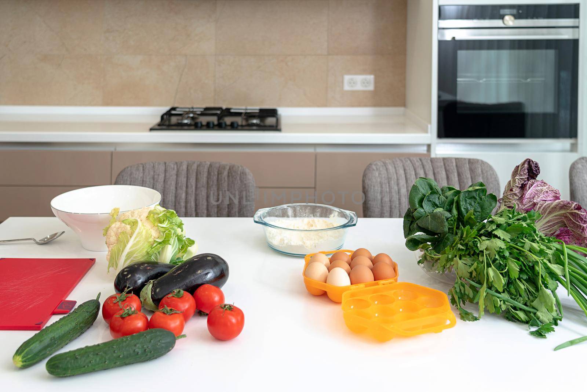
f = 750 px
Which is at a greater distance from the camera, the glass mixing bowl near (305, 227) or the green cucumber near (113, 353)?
glass mixing bowl
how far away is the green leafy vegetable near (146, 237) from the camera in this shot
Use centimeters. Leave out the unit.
143
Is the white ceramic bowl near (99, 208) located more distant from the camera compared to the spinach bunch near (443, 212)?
yes
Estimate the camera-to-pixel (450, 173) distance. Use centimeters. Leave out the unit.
218
